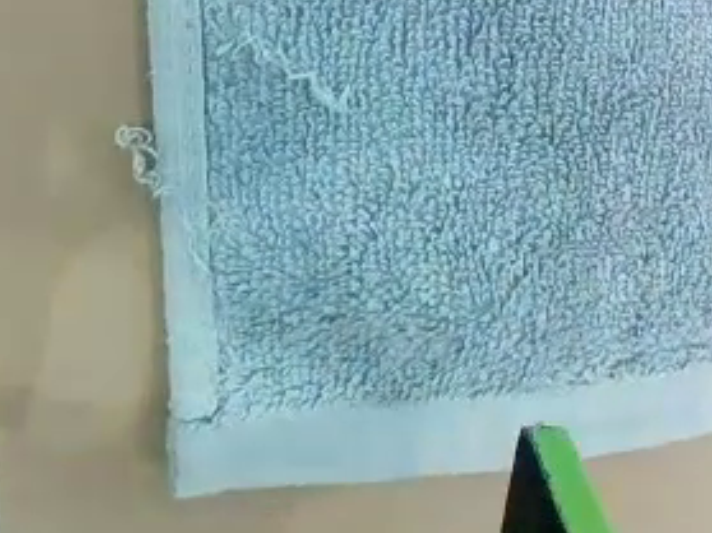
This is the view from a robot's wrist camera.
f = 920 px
**Depth estimate for the spot at pixel (62, 432), please.**
around 15 cm

**What is the depth value of the spot at pixel (210, 205)?**
around 14 cm

**between the spot at pixel (595, 281) and the spot at pixel (182, 146) which is further from camera**
the spot at pixel (595, 281)

**What depth does the camera see the spot at pixel (271, 307) at?**
around 15 cm

**Find out if the spot at pixel (361, 77) is farther than 30 cm from the camera**
no

**So how far away from us is the spot at pixel (213, 391) in this picture?**
around 16 cm

